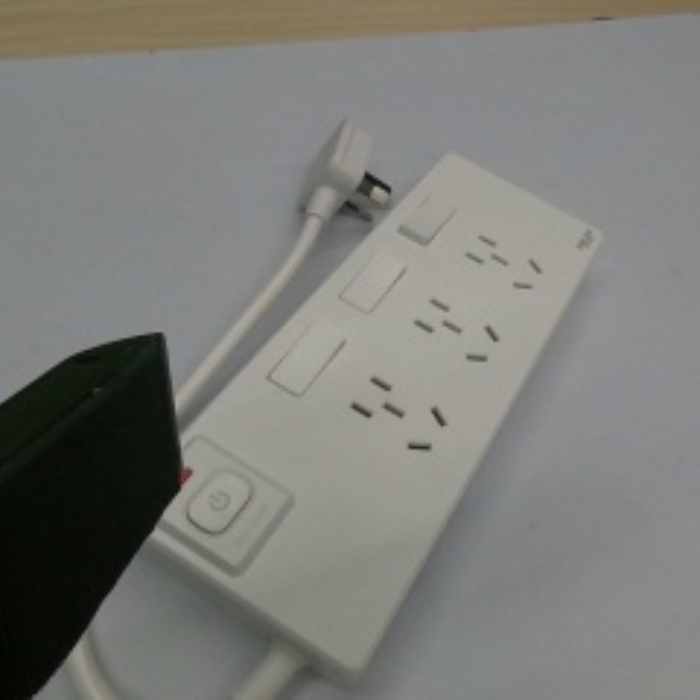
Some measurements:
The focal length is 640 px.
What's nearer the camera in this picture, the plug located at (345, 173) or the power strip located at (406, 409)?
the power strip
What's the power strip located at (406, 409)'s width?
Close to 8.3 centimetres.
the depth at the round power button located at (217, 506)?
It's about 18.6 centimetres away.
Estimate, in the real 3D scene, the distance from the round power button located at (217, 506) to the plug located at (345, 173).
Looks like 15.0 centimetres.
